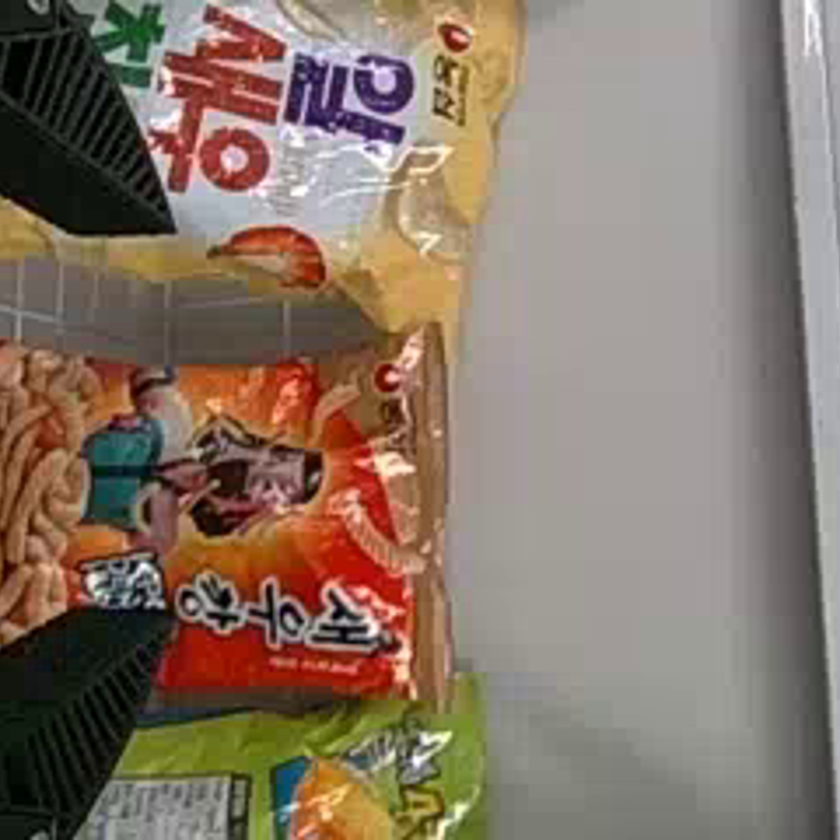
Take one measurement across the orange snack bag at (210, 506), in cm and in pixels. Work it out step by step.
True span ≈ 14.2 cm
Edge pixels: (210, 369), (210, 691)
Apparent span = 691 − 369 = 322 px
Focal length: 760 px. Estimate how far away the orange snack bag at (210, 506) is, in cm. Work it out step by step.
Depth = focal length × true span ÷ apparent span = 760 × 14.2 ÷ 322 = 33.5 cm
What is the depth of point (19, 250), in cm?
31.6
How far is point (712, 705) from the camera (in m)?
0.330
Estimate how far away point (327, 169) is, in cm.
32.2
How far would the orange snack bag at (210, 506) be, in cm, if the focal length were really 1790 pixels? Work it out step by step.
Depth = focal length × true span ÷ apparent span = 1790 × 14.2 ÷ 322 = 78.9 cm
